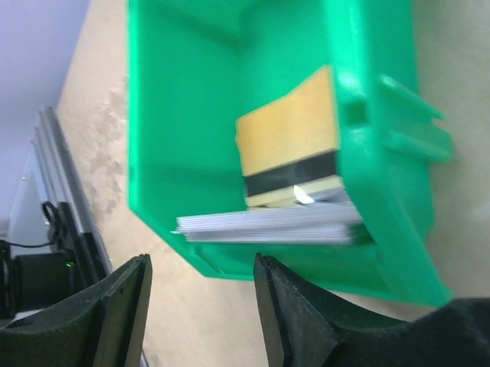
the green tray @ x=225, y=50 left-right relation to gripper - right
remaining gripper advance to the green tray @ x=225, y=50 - 4.8 in
